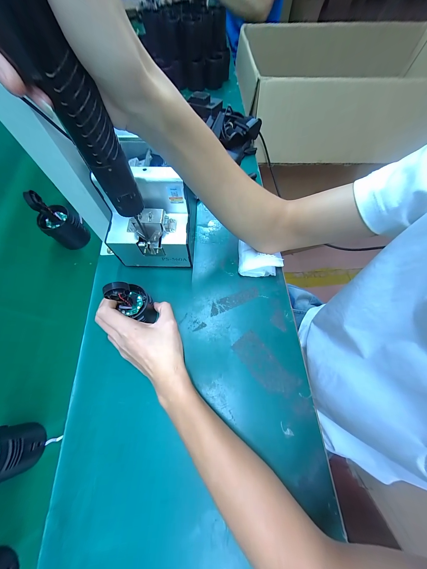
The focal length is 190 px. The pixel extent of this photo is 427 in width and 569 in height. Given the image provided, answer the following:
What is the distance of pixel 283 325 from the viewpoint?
325mm

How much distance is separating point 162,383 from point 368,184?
348 millimetres

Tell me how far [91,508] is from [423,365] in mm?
417

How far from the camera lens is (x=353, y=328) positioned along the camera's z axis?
0.956 ft

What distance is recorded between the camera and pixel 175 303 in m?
0.341

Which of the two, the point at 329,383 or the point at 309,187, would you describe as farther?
the point at 309,187

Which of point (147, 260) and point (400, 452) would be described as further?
point (147, 260)

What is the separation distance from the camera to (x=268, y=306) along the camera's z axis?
0.337 m

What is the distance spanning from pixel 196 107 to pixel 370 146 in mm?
561

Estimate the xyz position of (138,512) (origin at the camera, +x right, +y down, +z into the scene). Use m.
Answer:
(-0.092, 0.281, 0.240)

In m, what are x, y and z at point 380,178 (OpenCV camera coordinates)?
(0.189, -0.121, 0.221)

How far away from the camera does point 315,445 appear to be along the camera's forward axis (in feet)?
0.860

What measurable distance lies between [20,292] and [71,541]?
706 millimetres

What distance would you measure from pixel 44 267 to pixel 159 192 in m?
0.652

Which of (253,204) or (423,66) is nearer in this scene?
(253,204)

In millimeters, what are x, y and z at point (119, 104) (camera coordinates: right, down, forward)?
(-69, -133, 144)

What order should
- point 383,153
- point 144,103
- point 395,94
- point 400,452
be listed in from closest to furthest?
point 144,103, point 400,452, point 395,94, point 383,153

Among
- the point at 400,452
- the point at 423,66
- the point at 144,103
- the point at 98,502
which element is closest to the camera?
the point at 144,103

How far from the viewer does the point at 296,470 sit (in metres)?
0.249

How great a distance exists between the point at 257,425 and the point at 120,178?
346 millimetres

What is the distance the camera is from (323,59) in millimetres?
703

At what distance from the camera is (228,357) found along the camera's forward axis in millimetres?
307

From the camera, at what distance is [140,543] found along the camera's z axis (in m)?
0.229
